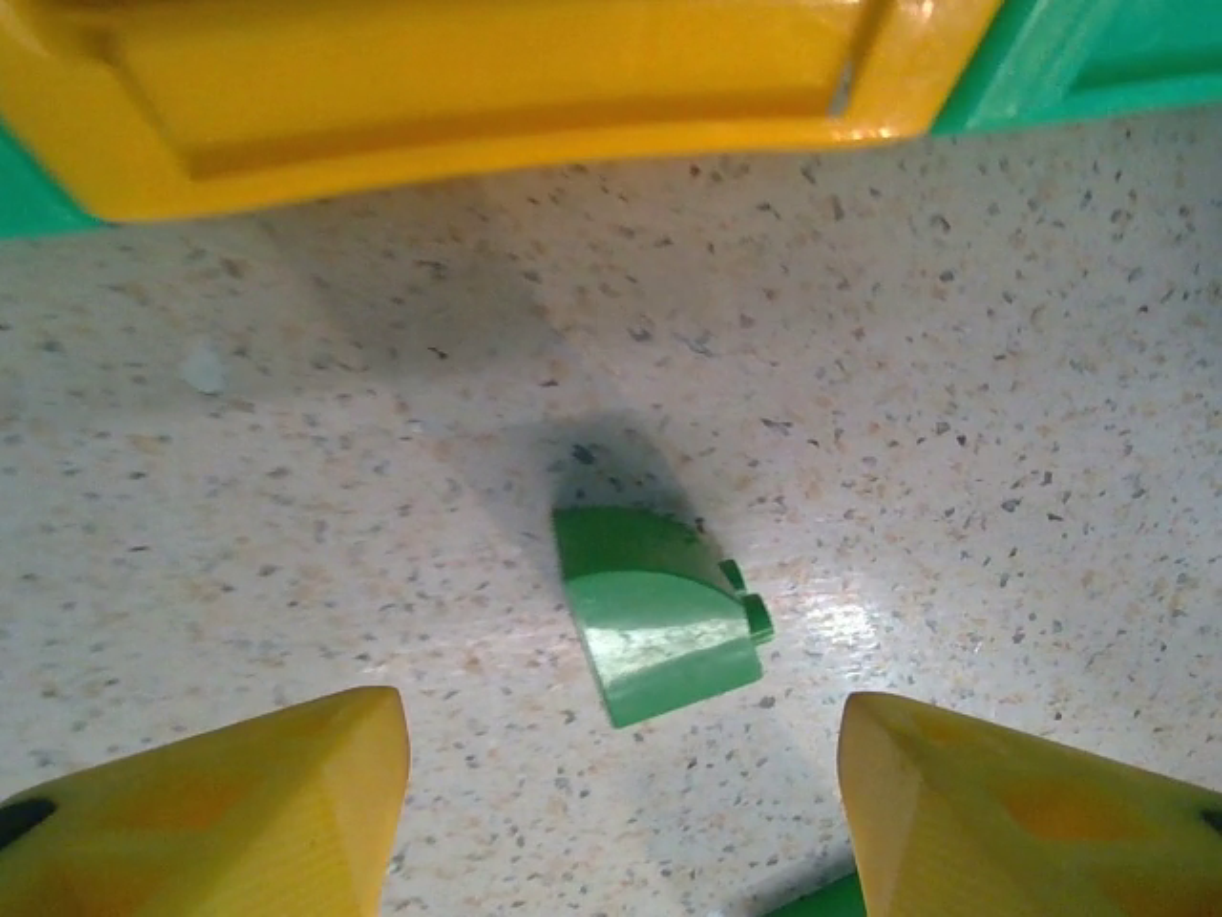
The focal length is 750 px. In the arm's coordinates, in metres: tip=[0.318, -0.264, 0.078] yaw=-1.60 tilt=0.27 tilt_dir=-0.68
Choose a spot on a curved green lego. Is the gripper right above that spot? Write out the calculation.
Curved green lego: pixel (659, 616)
Where the gripper would land: (589, 612)
Gap right in the image ≈ 0.012 m
Gap up in the image ≈ -0.002 m
Image right, in the arm's axes = (cos(yaw), sin(yaw)) = (cos(-1.60), sin(-1.60)) = (-0.029, -1.000)
Image up, in the arm's axes = (-sin(yaw), cos(yaw)) = (1.000, -0.029)
Move = gap right · image right + gap up · image up = 0.012 · (-0.029, -1.000) + (-0.002) · (1.000, -0.029) = (-0.002, -0.012) m
Target = tip + move = (0.318, -0.264) + (-0.002, -0.012) = (0.316, -0.276) m
Length of the move = √((-0.002)² + (-0.012)²) = 0.012 m
Lined up (within 0.02 m)? 0.012 < 0.02, so yes
